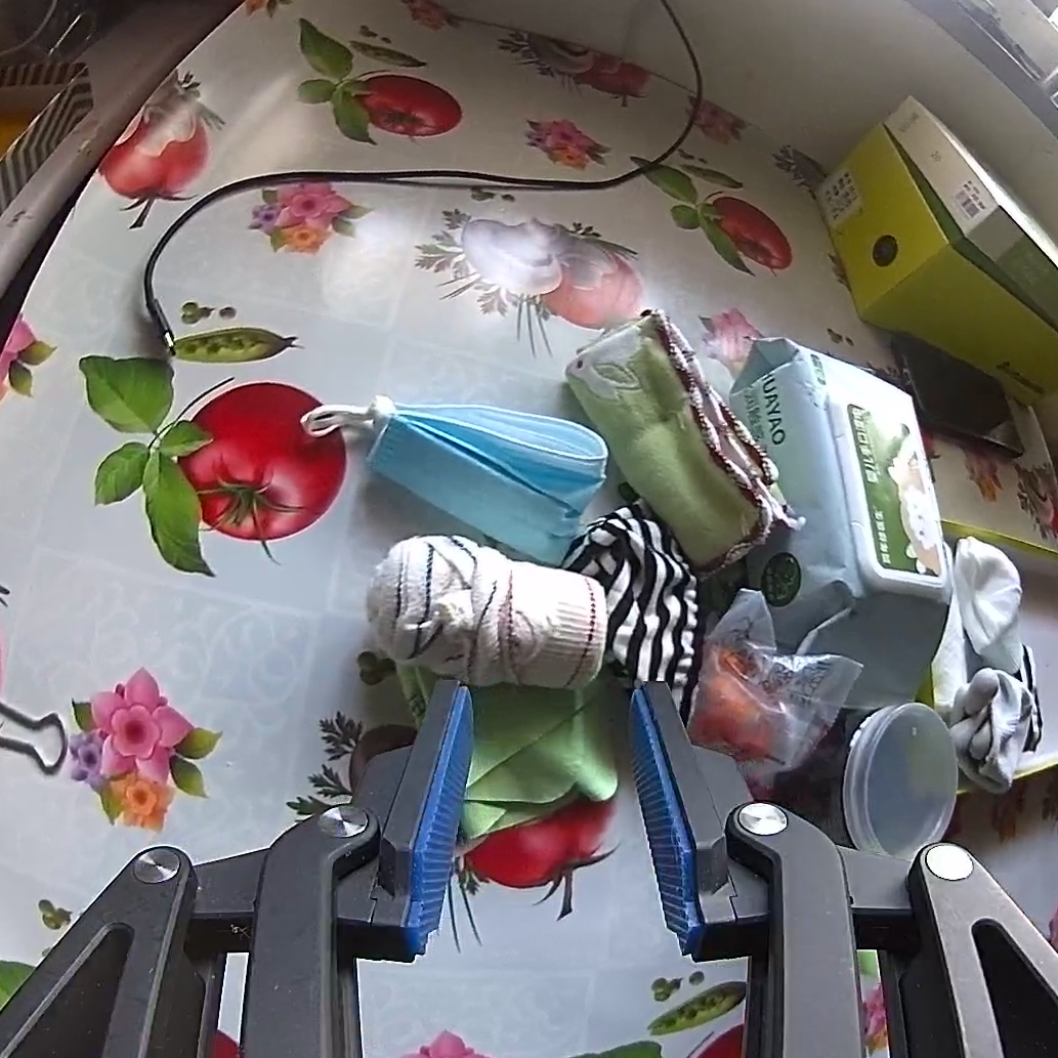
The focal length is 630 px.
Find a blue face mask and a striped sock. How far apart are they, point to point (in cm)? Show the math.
Blue face mask: at (487, 464), depth ≈ 23.1 cm
Striped sock: at (647, 606), depth ≈ 23.4 cm
Offset across the image ≈ 8.0 cm
Depth offset = 23.4 - 23.1 = 0.3 cm
Straight-line distance = sqrt(offset across the image^2 + depth offset^2) = sqrt(8.0^2 + 0.3^2) = 8.0 cm
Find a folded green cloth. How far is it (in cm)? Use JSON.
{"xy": [538, 754], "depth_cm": 22.0}
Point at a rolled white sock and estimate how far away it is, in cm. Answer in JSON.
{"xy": [487, 610], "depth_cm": 19.6}
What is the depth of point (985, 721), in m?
0.25
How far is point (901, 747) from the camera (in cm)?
22.2
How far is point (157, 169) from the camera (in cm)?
22.6
